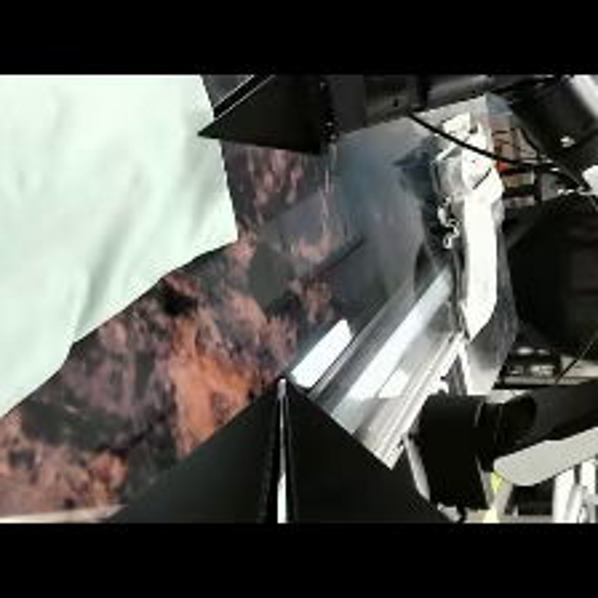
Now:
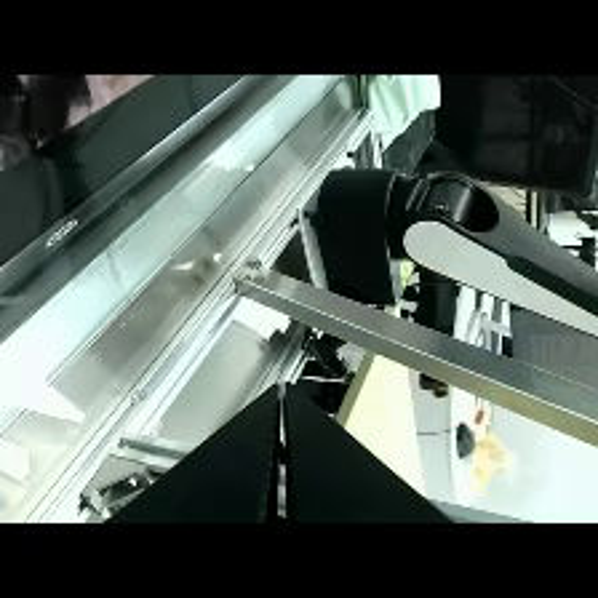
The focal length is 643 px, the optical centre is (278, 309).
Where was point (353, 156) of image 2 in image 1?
[446, 378]
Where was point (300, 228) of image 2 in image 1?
[405, 447]
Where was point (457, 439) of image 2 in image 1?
out of view
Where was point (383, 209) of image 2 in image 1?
[473, 432]
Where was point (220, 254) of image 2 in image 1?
hidden
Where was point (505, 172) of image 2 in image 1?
[592, 351]
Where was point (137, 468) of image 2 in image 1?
out of view
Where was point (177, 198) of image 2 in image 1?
hidden
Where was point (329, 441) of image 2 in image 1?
on the gripper
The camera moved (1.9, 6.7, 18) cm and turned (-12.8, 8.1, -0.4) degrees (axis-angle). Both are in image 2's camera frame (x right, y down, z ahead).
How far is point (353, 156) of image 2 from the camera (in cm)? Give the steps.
Match in image 1: (446, 378)
Lens distortion: small
Without the rotation = (446, 378) rotated by (12.8, -8.1, 0.4) degrees = (352, 234)
Shift in y = 234 - 156 = 78 px
Pixels from centre = 234 - 309 = -75 px
Depth = (focal length * move down - pixels from centre * move ahead) / shift = (643 * 6.7 - (-75) * 18) / 78 = (4308.1 - (-1350)) / 78 = 5658.1 / 78 = 72.5 cm
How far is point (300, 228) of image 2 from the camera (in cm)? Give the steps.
Match in image 1: (405, 447)
Lens distortion: small
Without the rotation = (405, 447) rotated by (12.8, -8.1, 0.4) degrees = (310, 301)
Shift in y = 301 - 228 = 73 px
Pixels from centre = 301 - 309 = -8 px
Depth = (focal length * move down - pixels from centre * move ahead) / shift = (643 * 6.7 - (-8) * 18) / 73 = (4308.1 - (-144)) / 73 = 4452.1 / 73 = 61.0 cm
